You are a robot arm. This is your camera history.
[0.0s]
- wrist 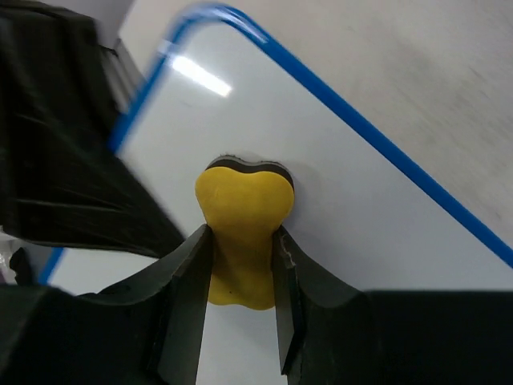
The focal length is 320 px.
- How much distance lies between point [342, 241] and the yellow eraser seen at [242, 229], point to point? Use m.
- About 0.050 m apart.
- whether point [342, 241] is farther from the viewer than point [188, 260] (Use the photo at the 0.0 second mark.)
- yep
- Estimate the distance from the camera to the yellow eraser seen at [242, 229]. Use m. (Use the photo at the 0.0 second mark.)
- 0.133 m from the camera.
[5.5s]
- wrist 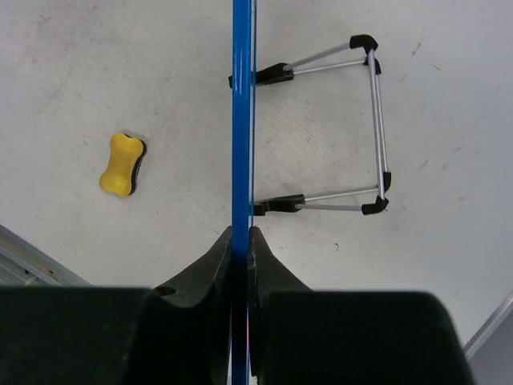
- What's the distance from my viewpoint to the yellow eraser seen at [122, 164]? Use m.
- Close to 0.369 m.
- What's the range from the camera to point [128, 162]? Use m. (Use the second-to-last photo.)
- That's 0.146 m.
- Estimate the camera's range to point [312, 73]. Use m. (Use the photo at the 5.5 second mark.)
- I'd say 0.364 m.
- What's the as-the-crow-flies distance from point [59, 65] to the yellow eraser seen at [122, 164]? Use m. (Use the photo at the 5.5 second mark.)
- About 0.144 m, straight-line.
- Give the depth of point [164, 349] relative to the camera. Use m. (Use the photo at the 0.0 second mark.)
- Roughly 0.072 m from the viewpoint.
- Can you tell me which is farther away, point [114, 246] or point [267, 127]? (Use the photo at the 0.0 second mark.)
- Point [114, 246] is the farther one.
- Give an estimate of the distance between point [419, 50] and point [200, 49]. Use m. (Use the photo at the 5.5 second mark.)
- My estimate is 0.253 m.
